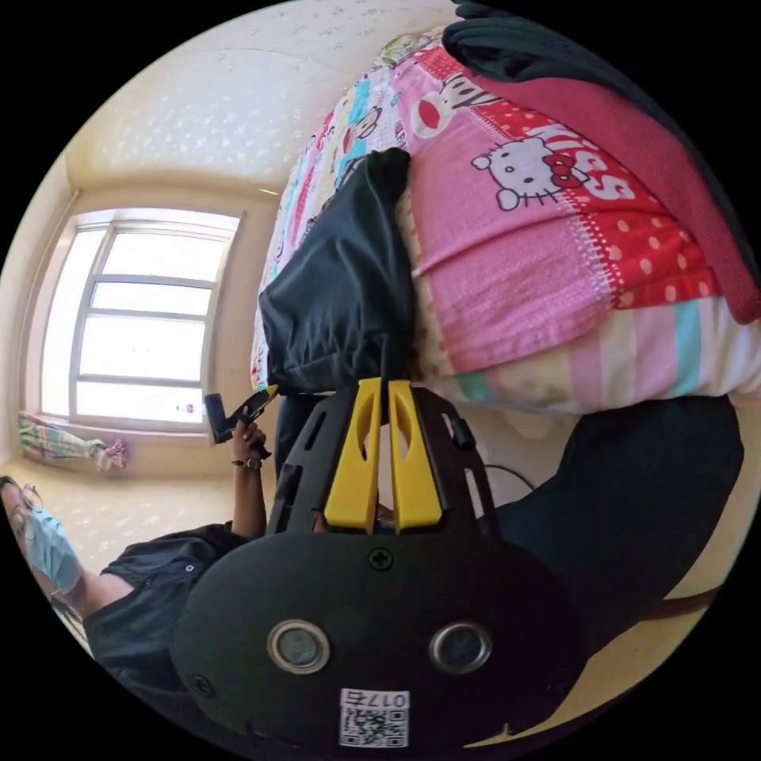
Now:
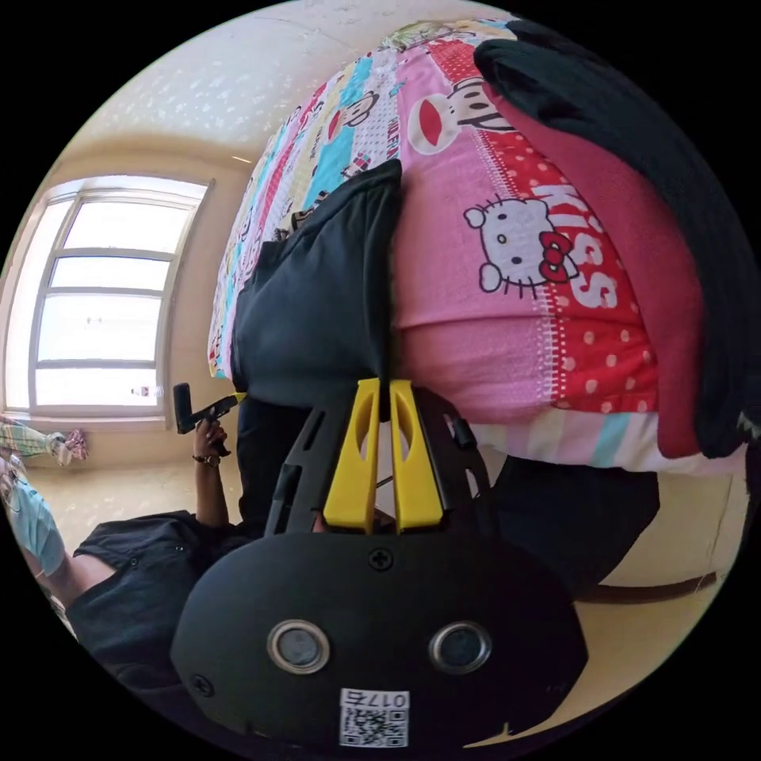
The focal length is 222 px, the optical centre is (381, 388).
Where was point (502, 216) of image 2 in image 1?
[505, 155]
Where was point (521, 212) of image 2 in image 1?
[521, 148]
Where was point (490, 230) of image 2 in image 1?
[497, 166]
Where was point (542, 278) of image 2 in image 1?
[557, 187]
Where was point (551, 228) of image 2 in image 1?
[551, 152]
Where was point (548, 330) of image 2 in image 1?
[581, 226]
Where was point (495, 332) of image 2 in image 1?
[527, 241]
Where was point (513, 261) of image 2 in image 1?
[525, 181]
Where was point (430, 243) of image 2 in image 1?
[446, 193]
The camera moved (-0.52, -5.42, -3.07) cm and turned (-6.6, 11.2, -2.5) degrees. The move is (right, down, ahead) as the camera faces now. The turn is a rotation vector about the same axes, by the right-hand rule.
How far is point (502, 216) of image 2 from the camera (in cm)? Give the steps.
Match in image 1: (505, 155)
Lens distortion: too large to triangulate
Depth ≈ 11.7 cm
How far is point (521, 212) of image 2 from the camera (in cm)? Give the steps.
Match in image 1: (521, 148)
Lens distortion: too large to triangulate
Depth ≈ 10.8 cm
